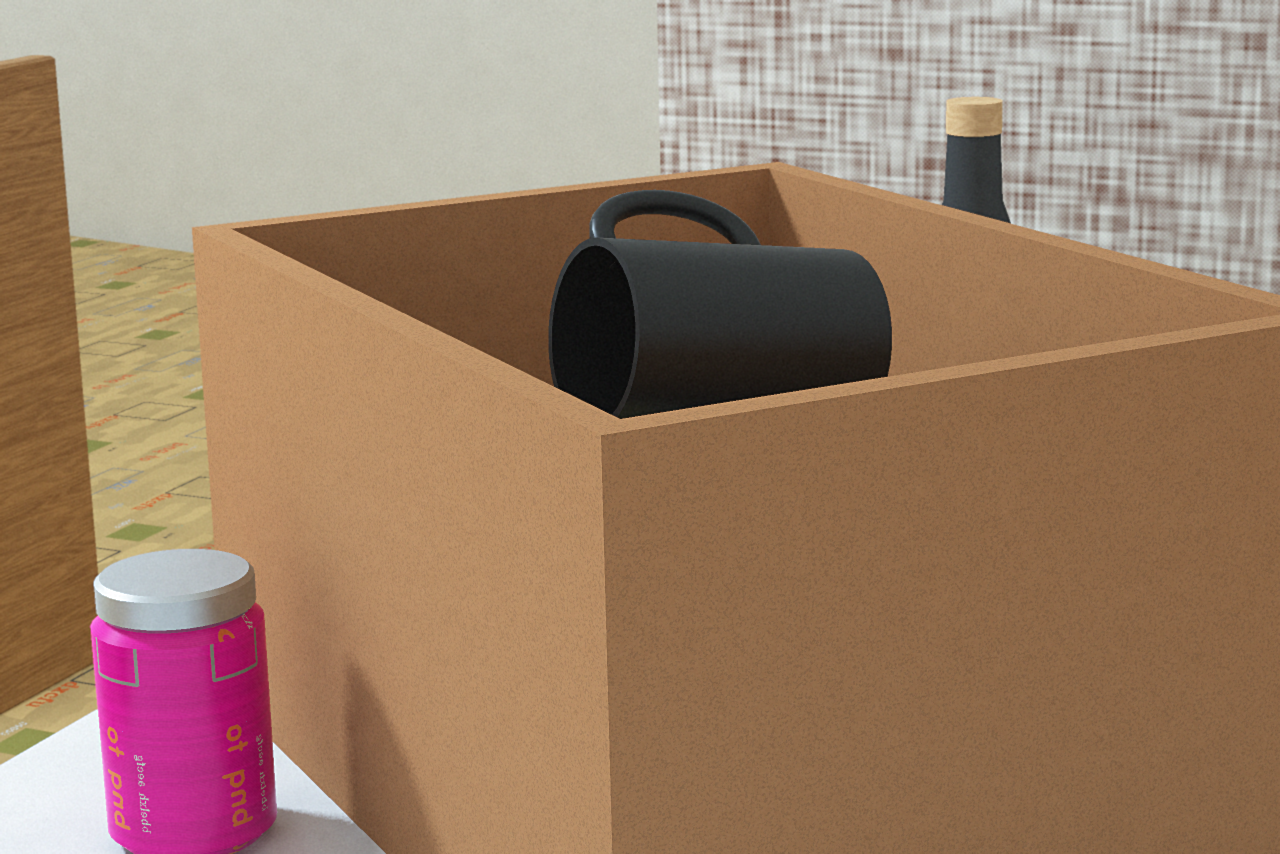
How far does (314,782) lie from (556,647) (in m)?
0.282

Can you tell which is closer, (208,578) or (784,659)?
(784,659)

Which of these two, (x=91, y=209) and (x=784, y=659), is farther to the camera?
(x=91, y=209)

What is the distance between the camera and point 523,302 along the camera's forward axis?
1.177 meters

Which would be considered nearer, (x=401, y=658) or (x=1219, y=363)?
(x=1219, y=363)

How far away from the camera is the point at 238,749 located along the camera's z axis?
985 millimetres

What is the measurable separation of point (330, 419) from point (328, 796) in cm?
17.2

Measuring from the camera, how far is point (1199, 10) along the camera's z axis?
152.3 cm

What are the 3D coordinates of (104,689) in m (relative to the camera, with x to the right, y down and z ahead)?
(-0.208, 0.102, 0.980)

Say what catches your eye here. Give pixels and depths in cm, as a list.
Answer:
- mug (708,314): 93.3 cm

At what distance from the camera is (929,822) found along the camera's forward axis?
86.0 centimetres

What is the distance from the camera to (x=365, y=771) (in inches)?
39.55

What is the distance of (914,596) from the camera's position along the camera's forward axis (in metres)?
0.835

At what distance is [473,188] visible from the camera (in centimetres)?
530.5

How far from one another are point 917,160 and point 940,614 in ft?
2.685

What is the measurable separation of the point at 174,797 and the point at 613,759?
10.07 inches

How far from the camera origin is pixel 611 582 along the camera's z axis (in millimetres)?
779

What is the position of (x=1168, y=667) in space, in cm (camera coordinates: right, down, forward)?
(18.8, 8.6, 89.5)
